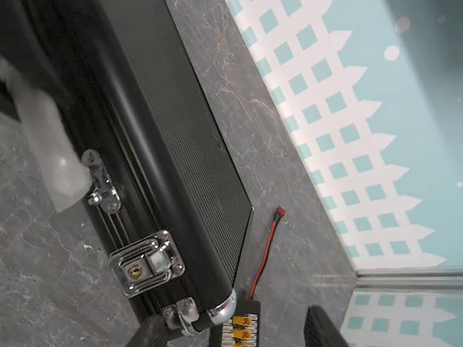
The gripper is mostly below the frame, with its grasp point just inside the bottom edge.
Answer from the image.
Laterally, the chrome latch at (146,263) lies away from the gripper tips by 47 mm left.
Along the gripper's pointing direction, the chrome latch at (146,263) lies ahead of the fingertips by 57 mm.
